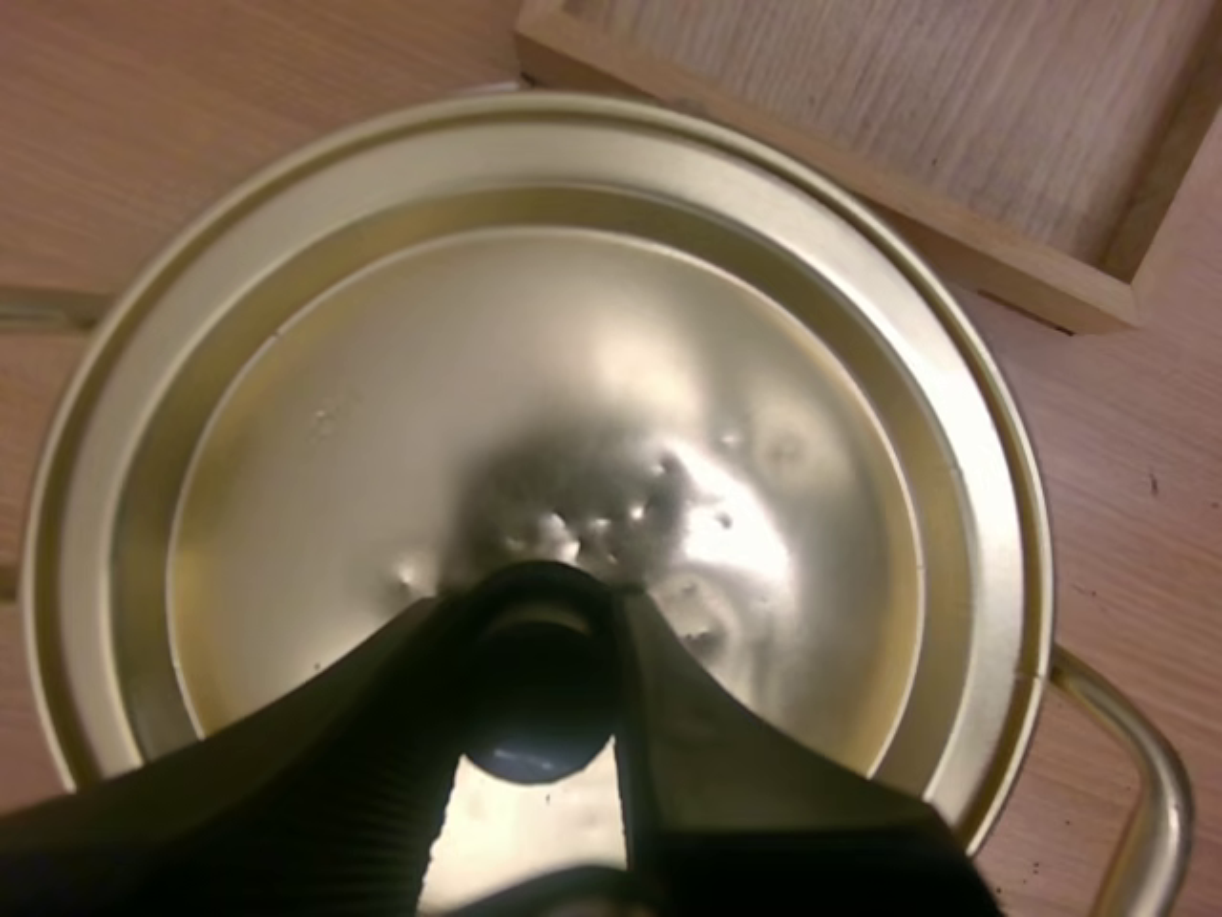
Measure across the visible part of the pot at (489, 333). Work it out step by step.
Real span: about 16.2 cm
Edge pixels: (60, 408), (1050, 529)
Span in pixels = sqrt((1050 - 60)^2 + (529 - 408)^2) = 997 px
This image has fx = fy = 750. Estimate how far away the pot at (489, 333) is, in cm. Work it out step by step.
Depth = focal length * real span / span in pixels = 750 * 16.2 / 997 = 12.2 cm
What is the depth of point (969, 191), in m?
0.18
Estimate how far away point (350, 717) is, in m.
0.08
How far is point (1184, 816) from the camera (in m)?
0.11
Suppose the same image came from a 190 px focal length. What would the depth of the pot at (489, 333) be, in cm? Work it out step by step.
Depth = focal length * real span / span in pixels = 190 * 16.2 / 997 = 3.1 cm
